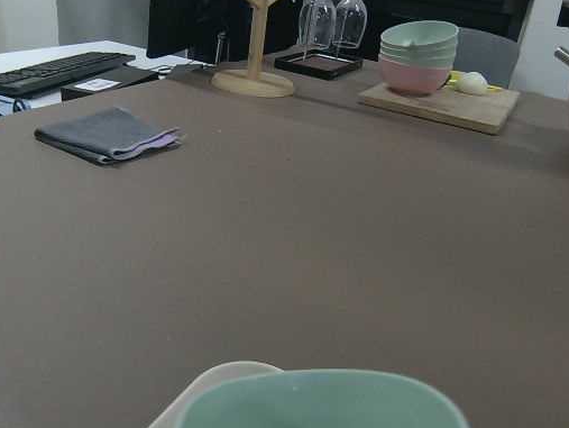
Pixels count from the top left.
camera depth of the surface at (440, 38) (cm):
93.6
d(the surface at (441, 369), the surface at (543, 320)) (cm):
11.4
distance camera to the surface at (471, 198) (cm):
59.3
depth at the surface at (377, 248) (cm):
46.1
nearest pick (the surface at (342, 340), the surface at (363, 146)):
surface at (342, 340)
depth at the surface at (543, 320) (cm):
39.4
estimated depth of the surface at (441, 369) (cm):
33.3
